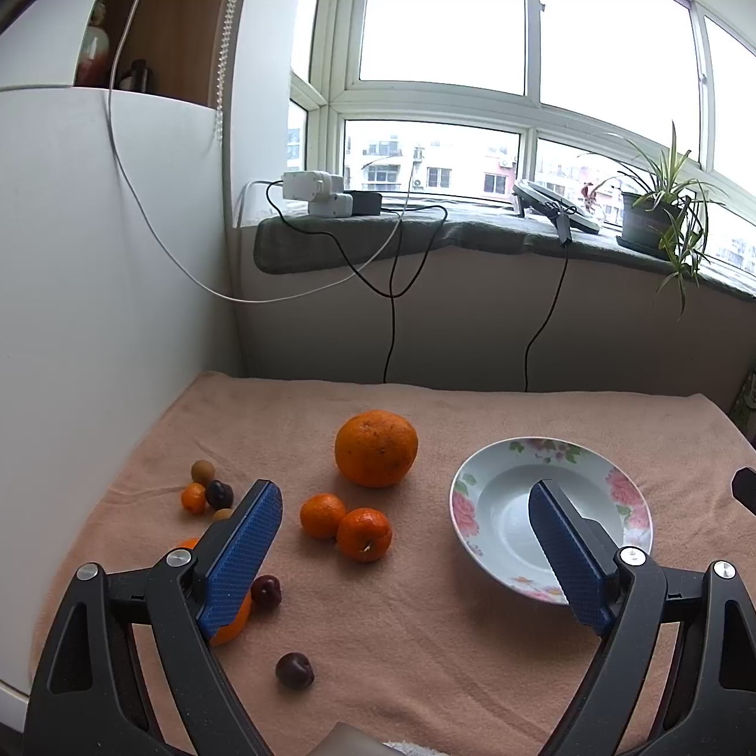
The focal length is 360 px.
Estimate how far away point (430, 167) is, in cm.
111.0
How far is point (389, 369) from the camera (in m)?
0.587
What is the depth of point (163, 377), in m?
0.364
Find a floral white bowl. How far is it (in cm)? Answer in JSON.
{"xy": [491, 487], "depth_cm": 29.9}
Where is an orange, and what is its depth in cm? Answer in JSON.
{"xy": [378, 445], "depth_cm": 29.3}
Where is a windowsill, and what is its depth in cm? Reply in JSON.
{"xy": [485, 229], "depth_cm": 48.5}
